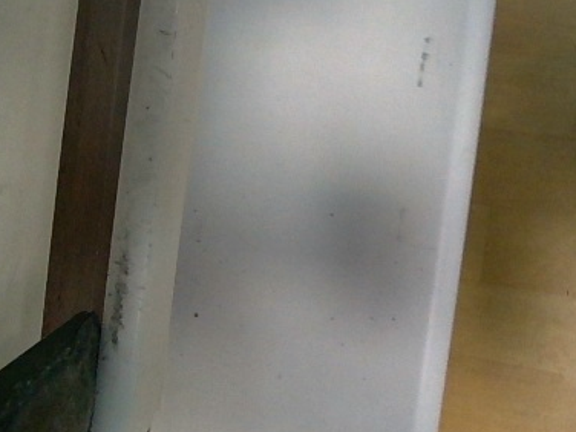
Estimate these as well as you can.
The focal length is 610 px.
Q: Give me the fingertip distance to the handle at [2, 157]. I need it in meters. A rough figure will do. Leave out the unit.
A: 0.07
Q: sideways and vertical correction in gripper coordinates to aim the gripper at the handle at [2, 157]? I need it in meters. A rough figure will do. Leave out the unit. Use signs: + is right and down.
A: -0.06, -0.03
